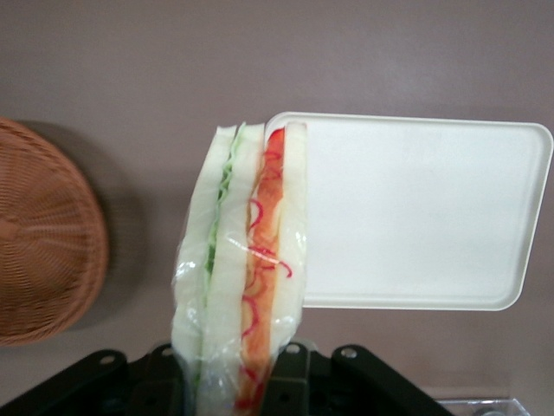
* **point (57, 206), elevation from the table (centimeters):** 1.8
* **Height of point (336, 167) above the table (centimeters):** 0.0
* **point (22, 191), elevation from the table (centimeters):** 1.9
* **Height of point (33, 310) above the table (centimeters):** 2.6
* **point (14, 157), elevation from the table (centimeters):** 1.5
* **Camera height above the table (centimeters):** 45.1
